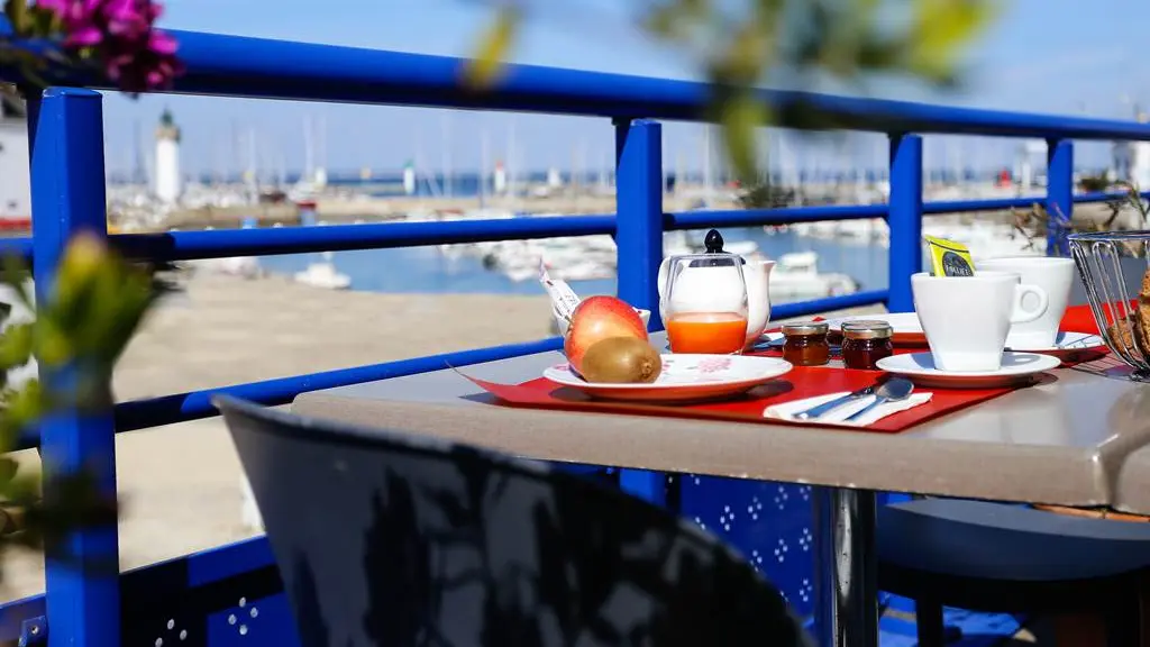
1. 3 feet: is the red placemat seen at (754, 399) farther than that from the camera? Write 1 for yes and 0 for no.
1
2. How much distance lies between the white plate seen at (683, 379) and the second white cup seen at (973, 316), point to point?
0.8 feet
3. Checking: how far is the second white cup seen at (973, 316) from my camera right now?
5.3 feet
4. quick check: the glass of orange juice or the white saucer seen at (969, 379) closer to cam?
The white saucer
5. How much farther from the viewer is the white plate seen at (683, 379) than point (38, 37)?
2.2 feet
